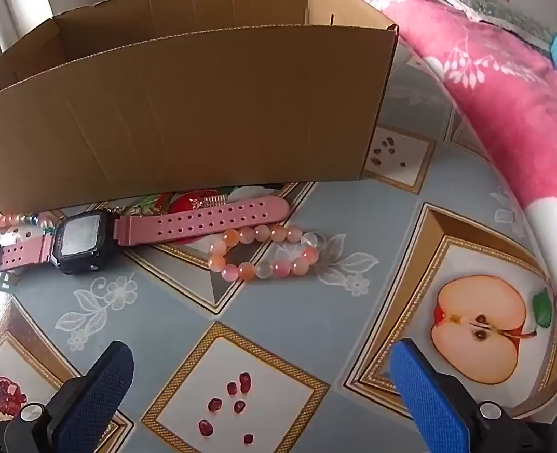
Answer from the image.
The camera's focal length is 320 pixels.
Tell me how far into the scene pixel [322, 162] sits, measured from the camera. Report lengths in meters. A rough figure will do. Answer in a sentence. The distance between the lens and pixel [322, 162] is 0.20 m.
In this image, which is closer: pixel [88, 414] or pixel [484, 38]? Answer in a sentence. Checking pixel [88, 414] against pixel [484, 38], the one with less depth is pixel [88, 414].
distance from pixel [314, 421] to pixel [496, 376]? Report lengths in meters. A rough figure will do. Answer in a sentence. The segment joining pixel [314, 421] and pixel [496, 376] has a length of 0.10 m.
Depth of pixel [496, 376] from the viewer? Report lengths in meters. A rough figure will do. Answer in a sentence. Pixel [496, 376] lies at roughly 0.13 m from the camera.
